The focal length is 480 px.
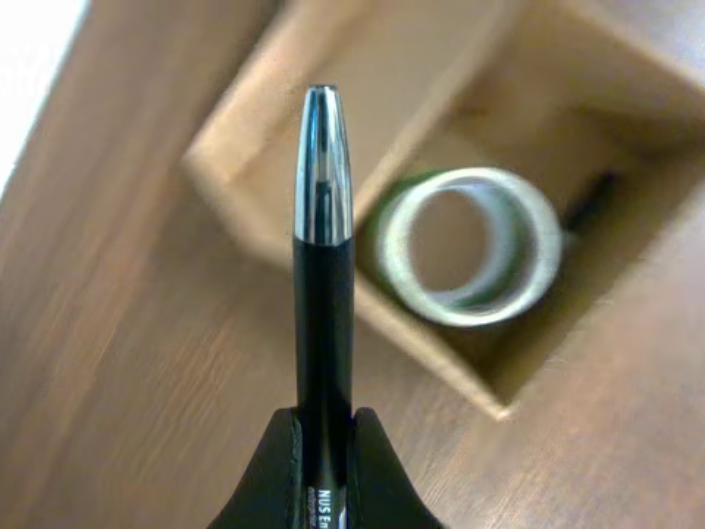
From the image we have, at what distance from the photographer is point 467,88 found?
1.123ft

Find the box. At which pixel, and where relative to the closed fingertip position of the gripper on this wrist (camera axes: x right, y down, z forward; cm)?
(270,135), offset (-5.8, -13.2, 26.7)

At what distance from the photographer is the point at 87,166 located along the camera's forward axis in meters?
0.38

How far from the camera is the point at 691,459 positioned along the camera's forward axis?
337mm

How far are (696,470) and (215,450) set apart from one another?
354 millimetres

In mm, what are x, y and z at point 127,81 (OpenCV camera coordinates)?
(-181, -147, 374)

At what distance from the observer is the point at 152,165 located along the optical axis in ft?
1.23

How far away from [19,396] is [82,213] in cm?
17.2

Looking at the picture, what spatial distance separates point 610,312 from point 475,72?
19.4 centimetres

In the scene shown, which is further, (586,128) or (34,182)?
(34,182)

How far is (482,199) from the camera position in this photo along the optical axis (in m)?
0.33

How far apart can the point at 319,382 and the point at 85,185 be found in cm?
37.7

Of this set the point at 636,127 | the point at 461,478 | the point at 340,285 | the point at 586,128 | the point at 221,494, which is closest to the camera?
the point at 340,285

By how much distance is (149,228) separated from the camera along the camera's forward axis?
378 mm

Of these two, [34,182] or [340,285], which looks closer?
[340,285]

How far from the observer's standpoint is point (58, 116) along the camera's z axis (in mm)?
382

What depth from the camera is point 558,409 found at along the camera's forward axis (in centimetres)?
34.7

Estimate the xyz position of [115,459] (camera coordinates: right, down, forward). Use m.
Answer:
(-0.201, 0.165, 0.393)
